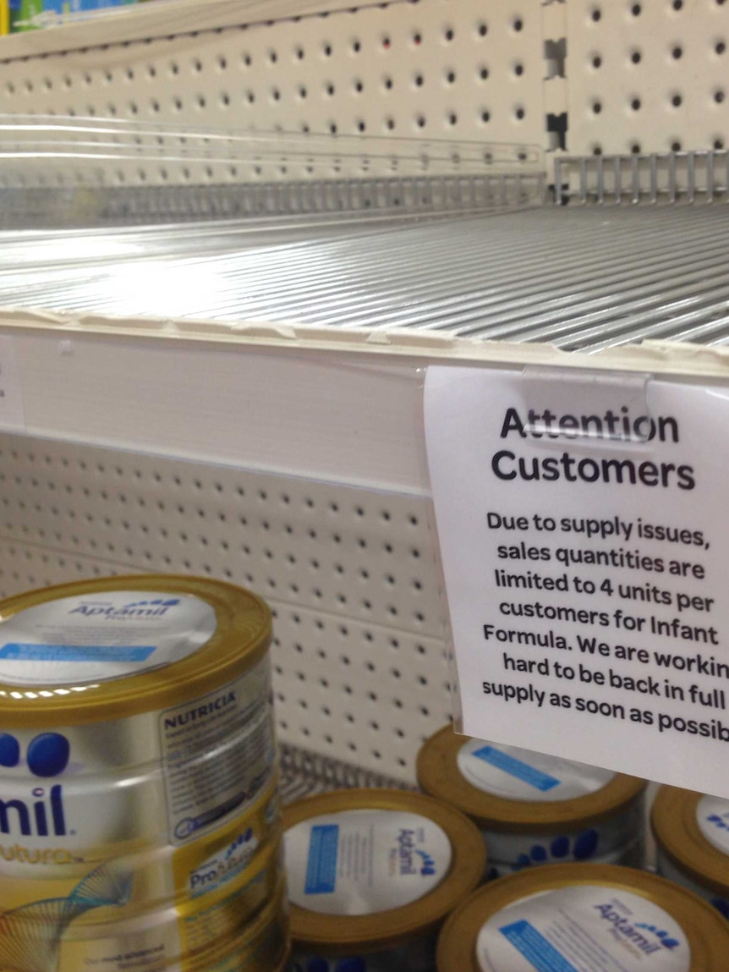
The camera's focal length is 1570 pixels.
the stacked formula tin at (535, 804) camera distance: 851 mm
